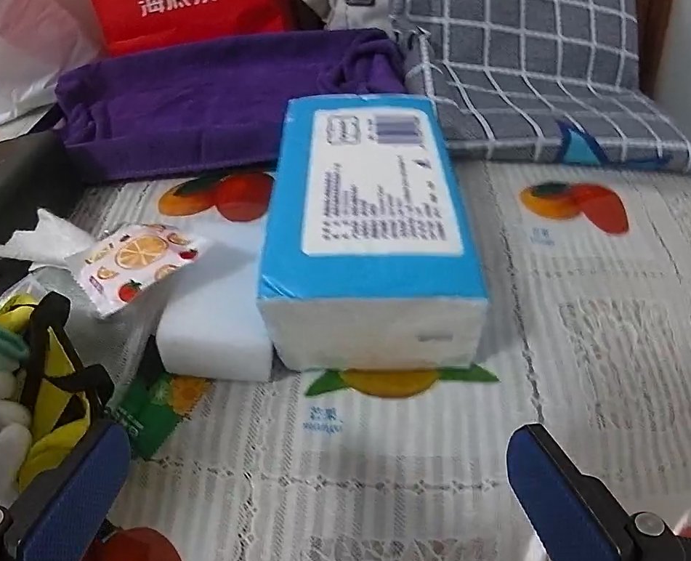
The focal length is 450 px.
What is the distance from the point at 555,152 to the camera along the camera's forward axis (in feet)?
0.97

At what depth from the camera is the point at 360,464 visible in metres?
0.17

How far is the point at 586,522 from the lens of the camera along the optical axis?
0.222 feet

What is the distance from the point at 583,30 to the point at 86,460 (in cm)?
49.3

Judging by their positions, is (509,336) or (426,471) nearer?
(426,471)

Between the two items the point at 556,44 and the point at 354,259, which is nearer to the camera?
the point at 354,259

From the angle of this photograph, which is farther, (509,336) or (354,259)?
(509,336)

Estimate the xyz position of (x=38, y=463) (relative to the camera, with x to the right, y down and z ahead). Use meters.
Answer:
(-0.121, 0.072, 0.136)

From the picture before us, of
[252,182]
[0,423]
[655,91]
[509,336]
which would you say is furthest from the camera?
[655,91]

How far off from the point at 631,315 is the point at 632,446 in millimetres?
79

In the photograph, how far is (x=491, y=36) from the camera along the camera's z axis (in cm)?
35.6

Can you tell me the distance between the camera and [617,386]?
7.39 inches

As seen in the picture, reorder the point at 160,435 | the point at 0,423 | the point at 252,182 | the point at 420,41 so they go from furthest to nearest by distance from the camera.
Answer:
the point at 420,41 → the point at 252,182 → the point at 160,435 → the point at 0,423

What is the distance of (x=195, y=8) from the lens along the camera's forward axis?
409 mm

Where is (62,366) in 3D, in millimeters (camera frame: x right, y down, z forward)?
(-117, 35, 157)

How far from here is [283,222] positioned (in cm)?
18.7

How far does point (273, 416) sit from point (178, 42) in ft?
1.47

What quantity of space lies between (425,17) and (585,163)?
188 mm

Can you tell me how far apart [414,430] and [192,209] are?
20.1 centimetres

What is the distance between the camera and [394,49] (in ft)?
1.16

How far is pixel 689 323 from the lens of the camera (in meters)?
0.21

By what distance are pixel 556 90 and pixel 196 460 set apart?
1.347 feet

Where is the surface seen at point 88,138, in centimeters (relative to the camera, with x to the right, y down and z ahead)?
(-23.8, -13.6, 35.4)
